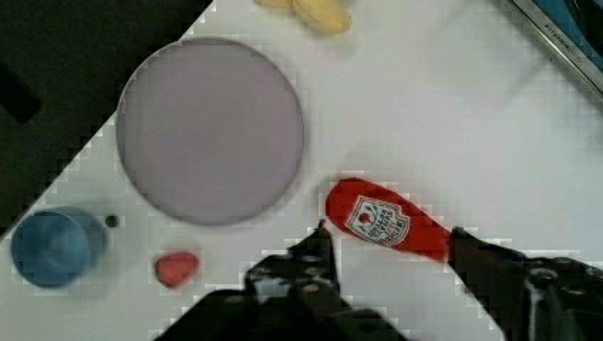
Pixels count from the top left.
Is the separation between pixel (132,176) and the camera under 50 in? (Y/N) Y.
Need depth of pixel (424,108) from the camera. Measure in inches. Around 23.2 in.
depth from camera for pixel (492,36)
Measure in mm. Around 597 mm.
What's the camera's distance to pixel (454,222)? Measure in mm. Around 589 mm.
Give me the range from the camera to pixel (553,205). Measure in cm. Around 59.9 cm.
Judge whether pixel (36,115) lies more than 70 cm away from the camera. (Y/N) Y.
